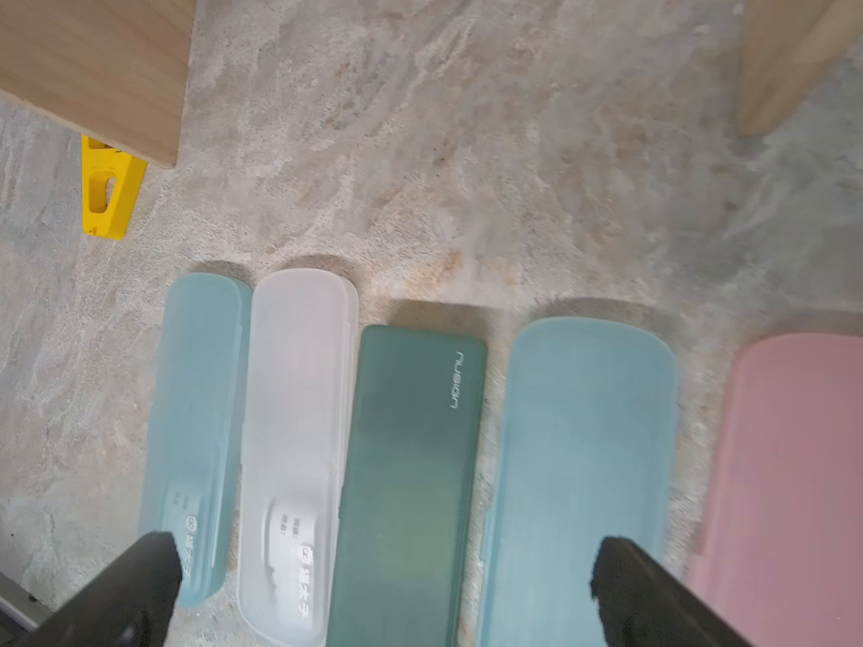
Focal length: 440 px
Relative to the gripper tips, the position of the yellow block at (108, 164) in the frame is higher.
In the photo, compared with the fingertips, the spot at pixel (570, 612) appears lower.
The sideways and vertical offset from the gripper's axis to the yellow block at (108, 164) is 243 mm to the left and 15 mm up.
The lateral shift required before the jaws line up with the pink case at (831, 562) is 183 mm to the right.
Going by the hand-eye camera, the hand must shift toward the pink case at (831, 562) down.
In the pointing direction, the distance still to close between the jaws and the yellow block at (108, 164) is 325 mm.
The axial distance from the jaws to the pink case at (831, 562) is 56 mm.
